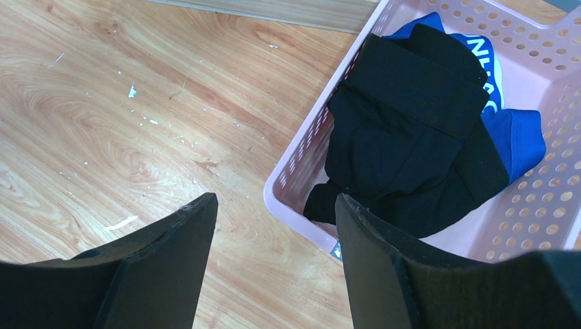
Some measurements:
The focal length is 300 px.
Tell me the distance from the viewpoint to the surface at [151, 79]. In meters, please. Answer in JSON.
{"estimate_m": 0.316}
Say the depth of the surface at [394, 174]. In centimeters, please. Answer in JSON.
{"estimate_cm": 21.3}
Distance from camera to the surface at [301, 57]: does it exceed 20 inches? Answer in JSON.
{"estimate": false}
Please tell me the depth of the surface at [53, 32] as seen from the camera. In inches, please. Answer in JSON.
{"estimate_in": 12.8}
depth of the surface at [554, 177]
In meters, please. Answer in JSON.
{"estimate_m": 0.247}
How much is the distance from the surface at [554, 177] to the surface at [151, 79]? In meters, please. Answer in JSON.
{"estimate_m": 0.393}
